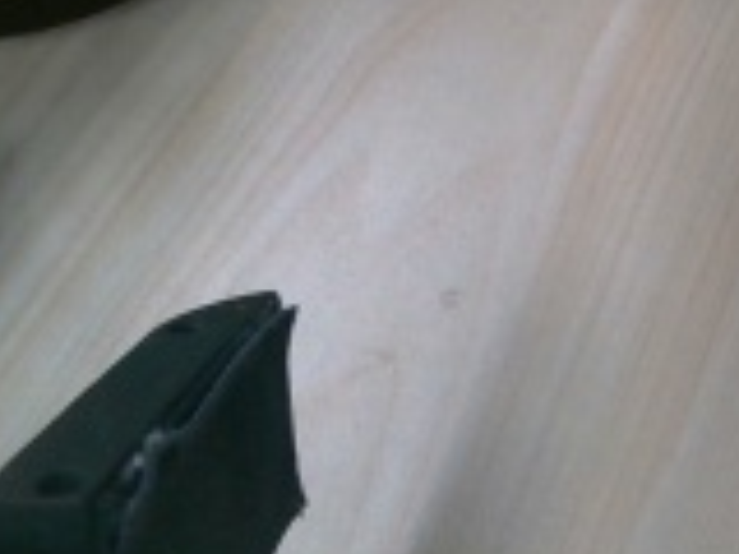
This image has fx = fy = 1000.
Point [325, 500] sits 15.8 cm from the camera.
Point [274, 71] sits 18.8 cm from the camera.
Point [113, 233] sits 17.7 cm from the camera.
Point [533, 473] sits 15.7 cm from the camera.
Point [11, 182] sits 18.2 cm from the camera.
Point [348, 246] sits 17.4 cm from the camera.
